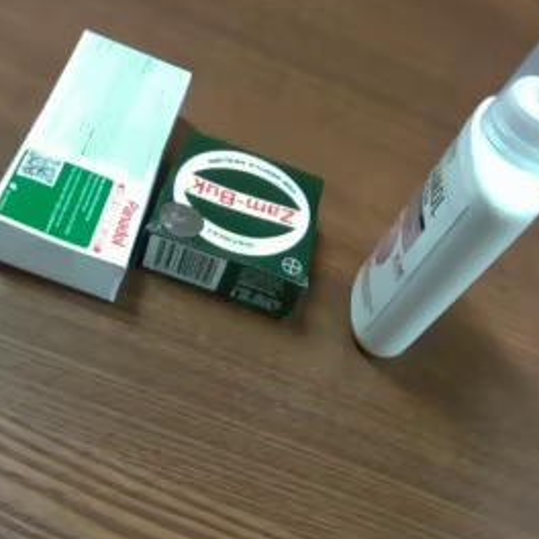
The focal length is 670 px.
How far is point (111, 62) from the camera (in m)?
0.283
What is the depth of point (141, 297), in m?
0.255
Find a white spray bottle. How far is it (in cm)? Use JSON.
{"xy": [495, 180], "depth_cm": 20.0}
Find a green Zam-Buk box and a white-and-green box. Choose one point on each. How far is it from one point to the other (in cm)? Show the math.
Green Zam-Buk box: pixel (231, 233), depth ≈ 25.3 cm
White-and-green box: pixel (90, 164), depth ≈ 24.8 cm
Gap across the image ≈ 5.8 cm
Depth gap = 25.3 - 24.8 = 0.5 cm
Straight-line distance = √(gap across the image² + depth gap²) = √(5.8² + 0.5²) = 5.8 cm
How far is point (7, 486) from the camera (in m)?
0.204
